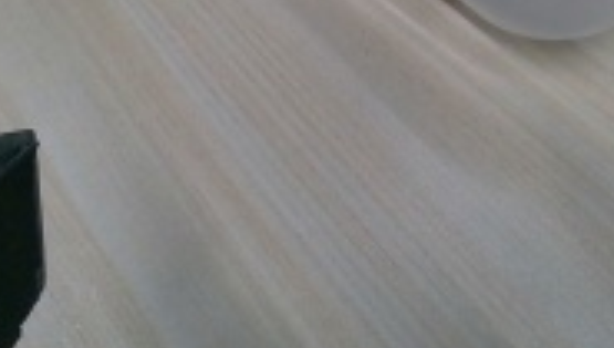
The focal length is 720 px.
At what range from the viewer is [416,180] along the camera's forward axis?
5.79 inches

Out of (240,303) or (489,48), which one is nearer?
(240,303)

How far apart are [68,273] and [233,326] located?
0.034 metres

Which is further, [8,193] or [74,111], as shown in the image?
[74,111]

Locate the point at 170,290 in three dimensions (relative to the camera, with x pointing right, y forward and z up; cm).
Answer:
(-2.6, 13.8, -2.2)

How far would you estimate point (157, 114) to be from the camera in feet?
0.512

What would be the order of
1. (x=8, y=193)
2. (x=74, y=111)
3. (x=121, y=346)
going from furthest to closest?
(x=74, y=111), (x=121, y=346), (x=8, y=193)

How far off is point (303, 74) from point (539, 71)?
0.052m

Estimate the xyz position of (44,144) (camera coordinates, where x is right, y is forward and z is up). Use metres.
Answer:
(-0.057, 0.153, 0.007)

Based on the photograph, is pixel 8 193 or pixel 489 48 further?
pixel 489 48

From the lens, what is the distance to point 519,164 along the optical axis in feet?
0.487

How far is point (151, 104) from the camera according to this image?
157mm

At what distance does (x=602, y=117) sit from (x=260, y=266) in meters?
0.078

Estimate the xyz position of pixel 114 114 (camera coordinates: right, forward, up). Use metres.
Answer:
(-0.042, 0.156, 0.013)

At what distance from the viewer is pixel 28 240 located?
81mm

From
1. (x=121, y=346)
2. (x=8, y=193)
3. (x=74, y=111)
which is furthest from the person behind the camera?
(x=74, y=111)

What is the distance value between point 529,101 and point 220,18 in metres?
0.072

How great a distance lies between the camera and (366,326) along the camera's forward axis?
134 millimetres

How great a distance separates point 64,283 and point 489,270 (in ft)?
0.264

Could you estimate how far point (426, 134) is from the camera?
152 mm

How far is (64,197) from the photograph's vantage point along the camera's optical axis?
0.147 metres

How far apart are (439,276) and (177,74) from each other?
0.235 ft

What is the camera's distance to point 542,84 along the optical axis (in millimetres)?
157
